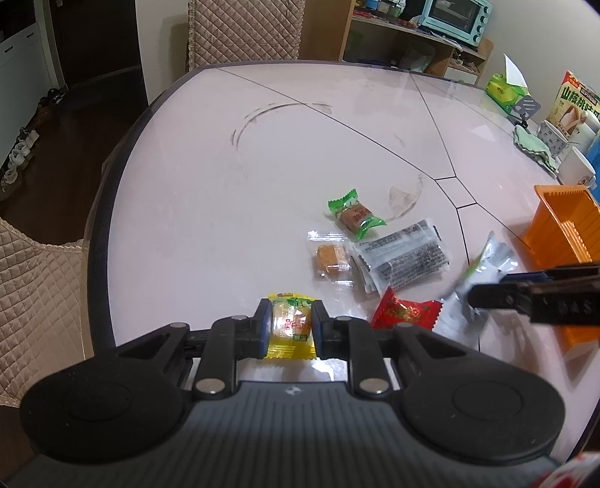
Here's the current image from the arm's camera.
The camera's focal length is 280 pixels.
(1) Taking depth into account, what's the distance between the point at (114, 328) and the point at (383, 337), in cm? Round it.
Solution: 17 cm.
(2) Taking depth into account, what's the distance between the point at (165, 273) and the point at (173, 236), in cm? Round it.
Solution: 3 cm.
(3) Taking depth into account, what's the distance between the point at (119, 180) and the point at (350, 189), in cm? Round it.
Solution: 23 cm.
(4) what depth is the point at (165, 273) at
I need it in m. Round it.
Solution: 0.19 m.
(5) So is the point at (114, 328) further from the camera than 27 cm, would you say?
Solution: No.
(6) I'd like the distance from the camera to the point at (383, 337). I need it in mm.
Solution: 93 mm.
